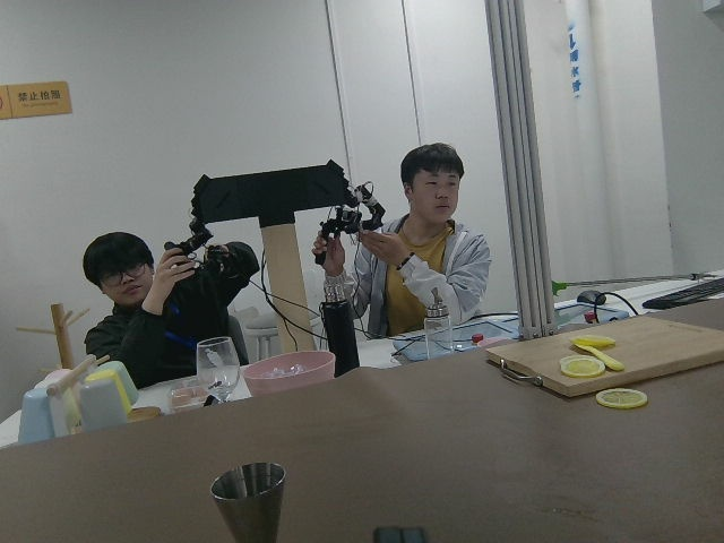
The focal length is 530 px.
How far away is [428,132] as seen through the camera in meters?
2.92

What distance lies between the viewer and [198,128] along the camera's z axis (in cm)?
264.5

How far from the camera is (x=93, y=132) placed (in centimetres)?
252.1

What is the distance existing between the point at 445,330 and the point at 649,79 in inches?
82.40

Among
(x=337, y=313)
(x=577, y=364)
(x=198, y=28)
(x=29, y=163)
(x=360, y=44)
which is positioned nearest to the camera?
(x=577, y=364)

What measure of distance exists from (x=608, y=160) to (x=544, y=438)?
8.521ft

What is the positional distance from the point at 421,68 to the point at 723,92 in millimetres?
1497

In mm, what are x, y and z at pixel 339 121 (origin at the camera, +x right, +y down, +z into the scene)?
(-121, -818, 2814)

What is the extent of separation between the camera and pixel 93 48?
2501 mm

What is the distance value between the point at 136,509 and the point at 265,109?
8.004 ft

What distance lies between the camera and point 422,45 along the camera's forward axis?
9.464 feet

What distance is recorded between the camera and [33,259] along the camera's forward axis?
97.83 inches

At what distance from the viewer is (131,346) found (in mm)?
1421

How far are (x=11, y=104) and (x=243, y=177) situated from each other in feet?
5.59

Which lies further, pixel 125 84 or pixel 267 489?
pixel 125 84

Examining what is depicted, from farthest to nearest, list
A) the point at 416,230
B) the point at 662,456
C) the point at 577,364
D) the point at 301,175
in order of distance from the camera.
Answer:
the point at 416,230 > the point at 301,175 > the point at 577,364 > the point at 662,456

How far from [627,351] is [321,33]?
248.4 centimetres

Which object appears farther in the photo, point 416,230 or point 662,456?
point 416,230

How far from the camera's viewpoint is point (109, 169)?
254.9 cm

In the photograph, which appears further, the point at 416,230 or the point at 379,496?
the point at 416,230

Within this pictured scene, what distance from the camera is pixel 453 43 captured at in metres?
2.92

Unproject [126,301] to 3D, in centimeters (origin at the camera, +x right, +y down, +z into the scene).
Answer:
(-74.5, 8.5, 165.7)

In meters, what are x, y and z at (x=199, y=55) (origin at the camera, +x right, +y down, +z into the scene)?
(-0.813, -1.092, 2.625)
